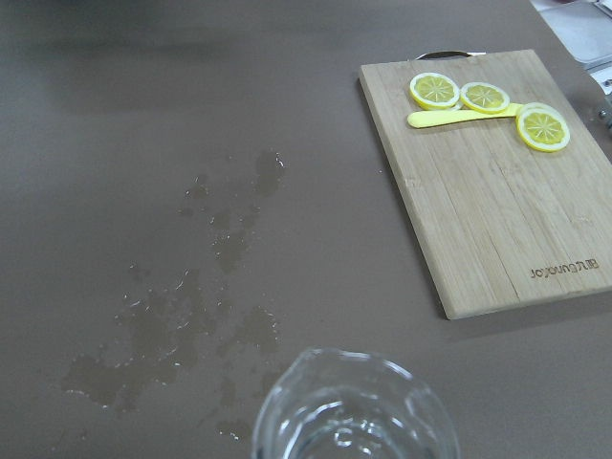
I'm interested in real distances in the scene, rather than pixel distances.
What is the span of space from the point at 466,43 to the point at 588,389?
18.04 inches

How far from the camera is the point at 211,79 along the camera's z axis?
1.798ft

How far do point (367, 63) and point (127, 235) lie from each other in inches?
14.53

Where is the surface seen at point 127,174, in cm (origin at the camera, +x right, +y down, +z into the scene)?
(-18.9, -5.7, 46.6)

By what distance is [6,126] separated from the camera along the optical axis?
1.614 feet

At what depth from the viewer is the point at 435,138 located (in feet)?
1.610

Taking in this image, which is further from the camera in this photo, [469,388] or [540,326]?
[540,326]

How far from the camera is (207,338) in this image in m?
0.380

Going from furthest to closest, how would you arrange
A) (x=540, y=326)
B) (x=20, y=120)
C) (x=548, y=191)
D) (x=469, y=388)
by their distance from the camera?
1. (x=20, y=120)
2. (x=548, y=191)
3. (x=540, y=326)
4. (x=469, y=388)

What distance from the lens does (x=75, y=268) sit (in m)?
0.408

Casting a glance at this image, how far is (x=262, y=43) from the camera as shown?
59.0cm

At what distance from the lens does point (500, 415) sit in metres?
0.359

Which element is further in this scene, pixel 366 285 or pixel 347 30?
pixel 347 30

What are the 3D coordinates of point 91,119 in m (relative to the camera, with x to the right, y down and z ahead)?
(-0.247, -0.125, 0.505)

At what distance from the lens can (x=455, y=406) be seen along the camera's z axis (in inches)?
14.22

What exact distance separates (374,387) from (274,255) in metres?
0.149

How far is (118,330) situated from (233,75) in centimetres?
33.8

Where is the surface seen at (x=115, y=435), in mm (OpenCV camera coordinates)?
(-147, 159, 337)

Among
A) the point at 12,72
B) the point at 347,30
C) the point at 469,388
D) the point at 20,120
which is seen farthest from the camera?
the point at 347,30

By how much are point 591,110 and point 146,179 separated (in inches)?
20.93

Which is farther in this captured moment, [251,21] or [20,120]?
[251,21]

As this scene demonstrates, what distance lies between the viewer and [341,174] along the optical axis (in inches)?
18.92

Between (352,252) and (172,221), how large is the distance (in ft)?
0.593
